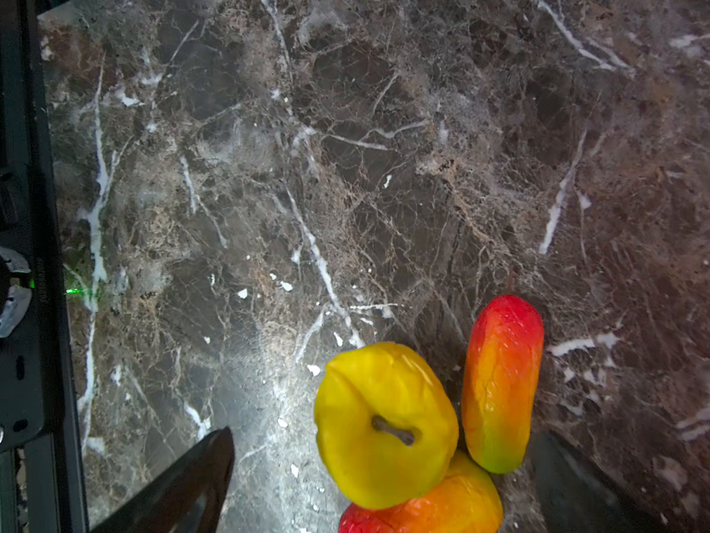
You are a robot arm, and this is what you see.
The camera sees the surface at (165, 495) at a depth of 0.07m.
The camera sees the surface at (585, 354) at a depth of 0.16m.
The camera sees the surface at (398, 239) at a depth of 0.19m.
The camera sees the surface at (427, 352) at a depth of 0.18m.
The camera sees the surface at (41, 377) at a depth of 0.22m.
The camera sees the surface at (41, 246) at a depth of 0.25m.
